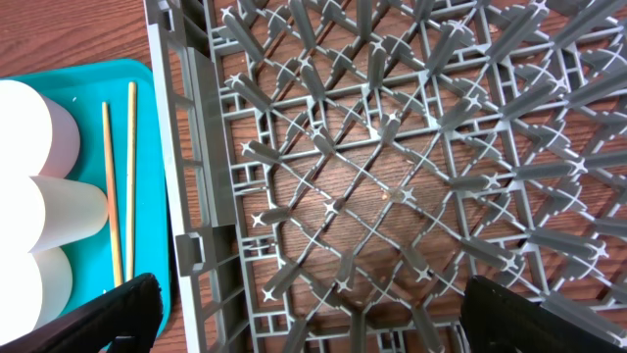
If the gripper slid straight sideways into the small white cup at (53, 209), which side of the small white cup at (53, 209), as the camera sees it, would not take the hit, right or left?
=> left
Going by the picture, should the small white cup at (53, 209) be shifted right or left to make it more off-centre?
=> left
